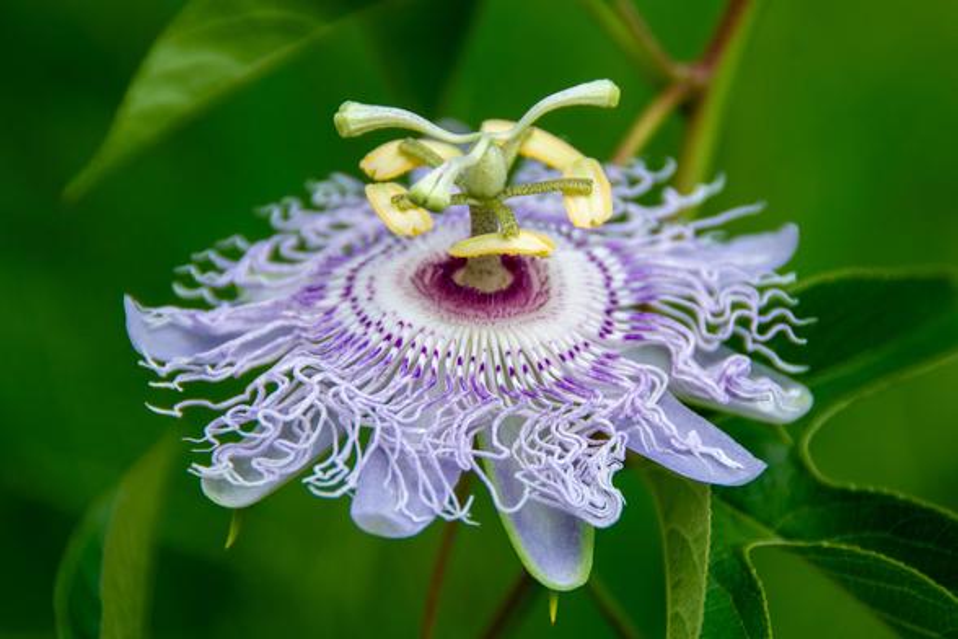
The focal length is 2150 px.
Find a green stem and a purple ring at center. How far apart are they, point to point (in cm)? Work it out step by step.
Green stem: pixel (652, 121), depth ≈ 24.2 cm
Purple ring at center: pixel (479, 300), depth ≈ 22.7 cm
Offset in the image plane ≈ 2.8 cm
Depth offset = 24.2 - 22.7 = 1.5 cm
Total distance = sqrt(offset in the image plane^2 + depth offset^2) = sqrt(2.8^2 + 1.5^2) = 3.2 cm
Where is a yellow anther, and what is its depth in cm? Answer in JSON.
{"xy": [504, 245], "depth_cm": 21.4}
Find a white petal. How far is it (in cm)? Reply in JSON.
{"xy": [543, 528], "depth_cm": 19.9}
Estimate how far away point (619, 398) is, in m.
0.214
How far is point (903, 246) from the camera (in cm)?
32.1
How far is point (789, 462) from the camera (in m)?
0.219
